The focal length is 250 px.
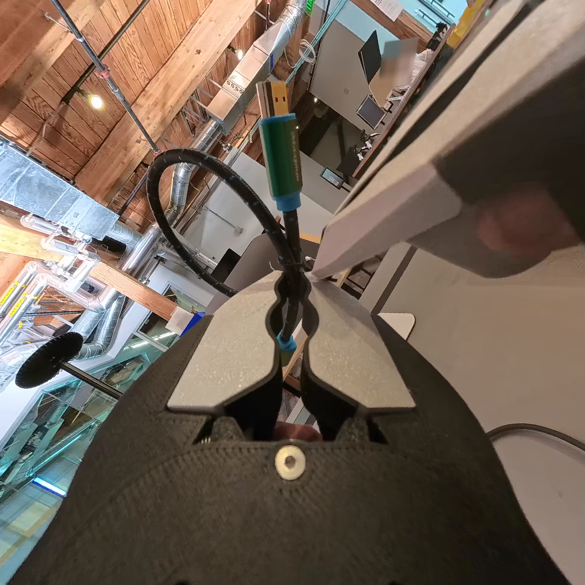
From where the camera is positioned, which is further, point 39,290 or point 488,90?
point 39,290

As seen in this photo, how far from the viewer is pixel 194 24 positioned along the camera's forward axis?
2.968m

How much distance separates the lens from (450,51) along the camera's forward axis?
6.972ft

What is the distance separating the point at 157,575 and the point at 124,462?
0.023 metres

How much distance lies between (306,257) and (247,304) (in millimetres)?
431

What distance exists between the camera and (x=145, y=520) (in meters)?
0.042

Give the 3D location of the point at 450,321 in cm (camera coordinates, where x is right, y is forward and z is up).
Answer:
(24.5, 38.2, -4.5)

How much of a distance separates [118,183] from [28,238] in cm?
113.7

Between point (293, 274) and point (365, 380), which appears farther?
point (293, 274)

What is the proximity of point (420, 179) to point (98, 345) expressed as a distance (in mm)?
4281

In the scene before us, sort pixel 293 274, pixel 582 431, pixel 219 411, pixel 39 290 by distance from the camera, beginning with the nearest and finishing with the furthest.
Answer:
pixel 219 411 → pixel 293 274 → pixel 582 431 → pixel 39 290

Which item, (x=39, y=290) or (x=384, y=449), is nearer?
(x=384, y=449)

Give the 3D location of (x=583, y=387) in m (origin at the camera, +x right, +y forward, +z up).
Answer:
(0.240, 0.203, -0.079)

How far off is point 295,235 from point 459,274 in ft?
1.390

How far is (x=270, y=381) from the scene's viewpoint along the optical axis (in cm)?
7.0

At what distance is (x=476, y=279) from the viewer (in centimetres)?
38.3

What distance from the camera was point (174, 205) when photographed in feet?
11.515

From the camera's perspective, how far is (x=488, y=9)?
2101mm

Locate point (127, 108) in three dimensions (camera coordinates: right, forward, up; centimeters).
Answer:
(-147.1, 219.2, 164.5)

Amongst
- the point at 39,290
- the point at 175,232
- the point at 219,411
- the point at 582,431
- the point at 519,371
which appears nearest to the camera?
the point at 219,411

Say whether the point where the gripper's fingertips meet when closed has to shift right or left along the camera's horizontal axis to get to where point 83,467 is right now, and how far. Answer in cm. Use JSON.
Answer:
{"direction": "left", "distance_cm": 4.4}

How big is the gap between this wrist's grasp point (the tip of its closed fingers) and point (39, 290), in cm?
336.9

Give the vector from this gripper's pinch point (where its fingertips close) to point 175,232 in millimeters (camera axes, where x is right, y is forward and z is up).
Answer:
(-2022, 4105, 1031)

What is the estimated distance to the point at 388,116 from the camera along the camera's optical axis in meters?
2.678

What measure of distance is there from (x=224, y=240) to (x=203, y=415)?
5013 millimetres

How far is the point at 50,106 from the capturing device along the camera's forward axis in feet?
7.173

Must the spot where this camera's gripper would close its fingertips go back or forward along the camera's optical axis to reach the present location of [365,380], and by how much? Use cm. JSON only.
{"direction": "back", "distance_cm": 7.3}
